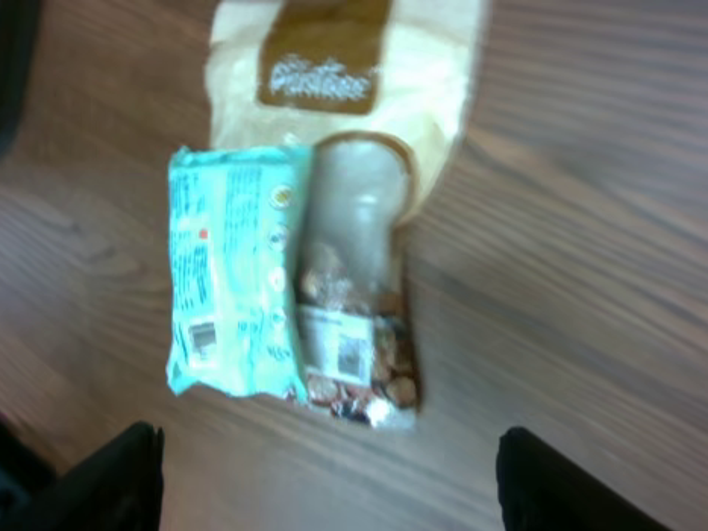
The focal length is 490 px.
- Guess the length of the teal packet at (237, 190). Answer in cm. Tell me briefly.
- 12.7 cm.
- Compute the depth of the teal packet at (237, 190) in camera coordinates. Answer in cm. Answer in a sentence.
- I'd say 23.7 cm.
